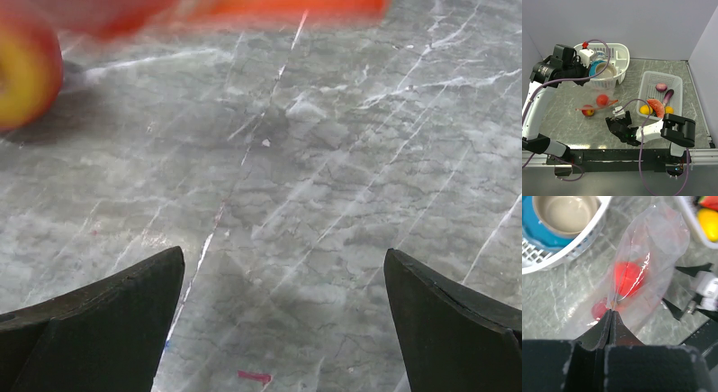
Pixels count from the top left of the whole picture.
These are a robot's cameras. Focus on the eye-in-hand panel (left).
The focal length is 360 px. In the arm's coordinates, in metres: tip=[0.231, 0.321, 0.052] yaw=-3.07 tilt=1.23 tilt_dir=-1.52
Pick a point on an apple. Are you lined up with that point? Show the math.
Apple: pixel (22, 77)
Spot straight below the gripper: (282, 277)
Error right in the picture ≈ -0.137 m
Error up in the picture ≈ 0.095 m
Picture right, in the arm's axes = (cos(yaw), sin(yaw)) = (cos(-3.07), sin(-3.07)) = (-0.997, -0.072)
Picture up, in the arm's axes = (-sin(yaw), cos(yaw)) = (0.072, -0.997)
Move = error right × picture right + error up × picture up = -0.137 × (-0.997, -0.072) + 0.095 × (0.072, -0.997) = (0.143, -0.085) m
Target = tip + move = (0.231, 0.321) + (0.143, -0.085) = (0.374, 0.236) m
Length of the move = √(0.143² + (-0.085)²) = 0.166 m
Lined up (within 0.02 m)? 0.166 ≥ 0.02, so no
